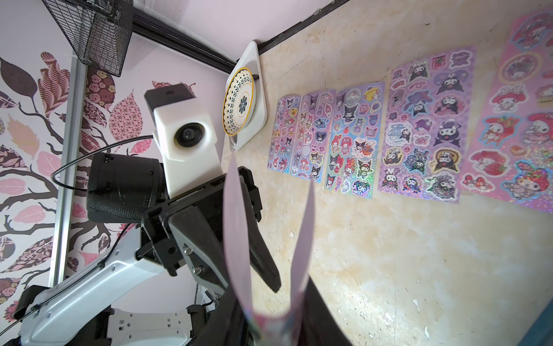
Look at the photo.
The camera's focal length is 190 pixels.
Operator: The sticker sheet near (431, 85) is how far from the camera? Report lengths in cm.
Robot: Approximately 24.3 centimeters.
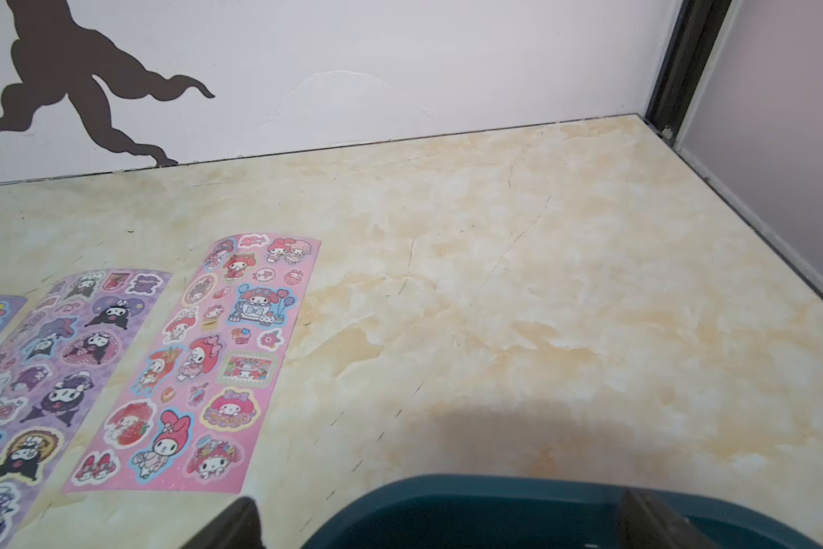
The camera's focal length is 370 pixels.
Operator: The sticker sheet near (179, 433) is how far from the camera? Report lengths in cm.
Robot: Approximately 19.2 centimeters.
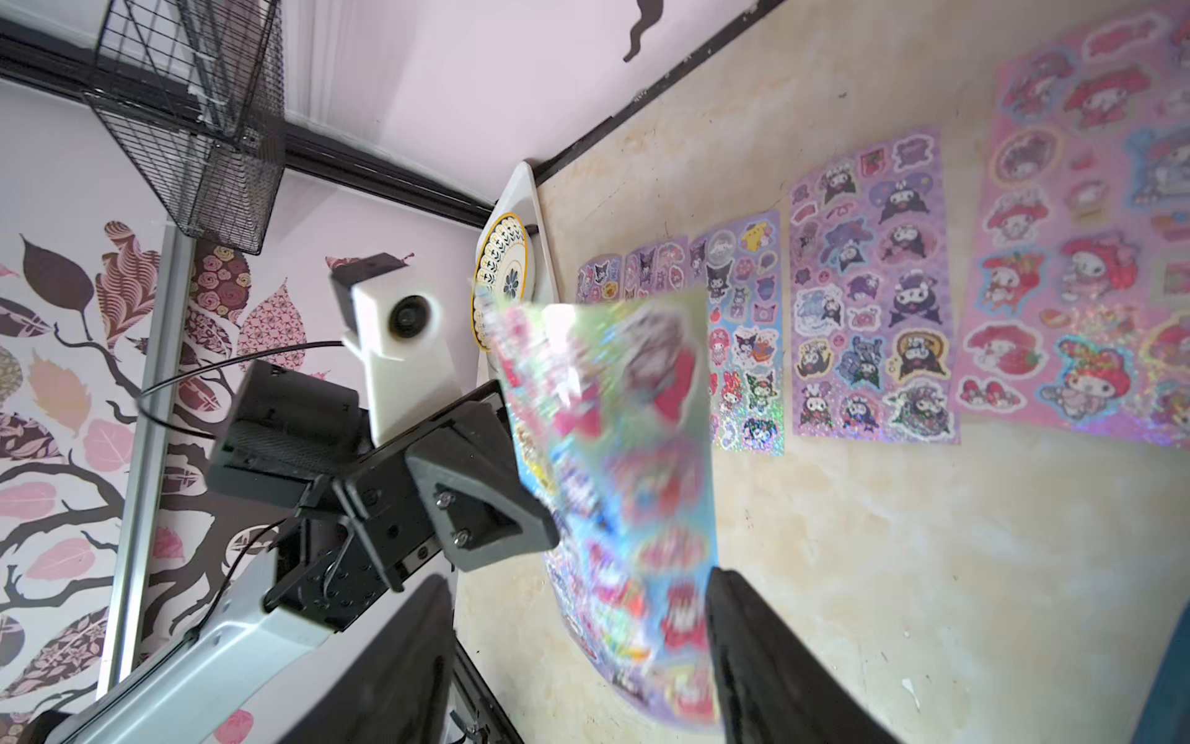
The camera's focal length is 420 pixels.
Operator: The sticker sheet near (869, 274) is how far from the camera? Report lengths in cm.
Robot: Approximately 25.3 centimeters.
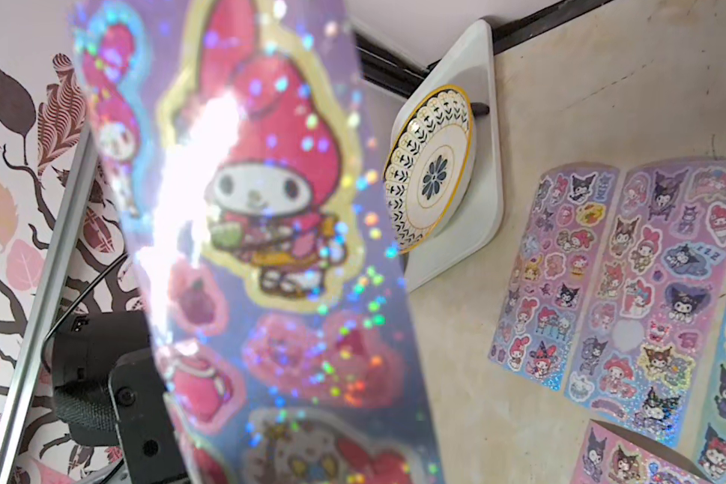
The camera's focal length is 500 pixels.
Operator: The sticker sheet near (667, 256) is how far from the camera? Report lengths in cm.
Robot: Approximately 33.2 centimeters.
